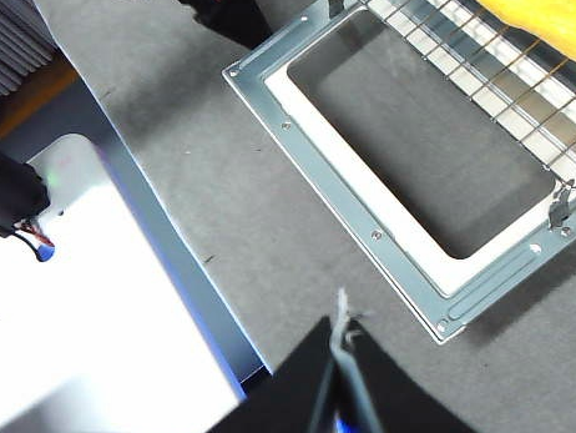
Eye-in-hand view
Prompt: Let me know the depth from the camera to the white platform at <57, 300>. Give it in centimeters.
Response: Around 49.8 cm

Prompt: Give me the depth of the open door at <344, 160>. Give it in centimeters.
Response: Around 41.3 cm

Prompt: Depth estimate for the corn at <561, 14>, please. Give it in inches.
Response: Around 12.2 in

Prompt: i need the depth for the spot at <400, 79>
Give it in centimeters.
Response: Around 46.9 cm

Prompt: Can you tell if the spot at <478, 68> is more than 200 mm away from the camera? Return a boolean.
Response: True

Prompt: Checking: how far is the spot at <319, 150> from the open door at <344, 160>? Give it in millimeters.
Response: Around 22 mm

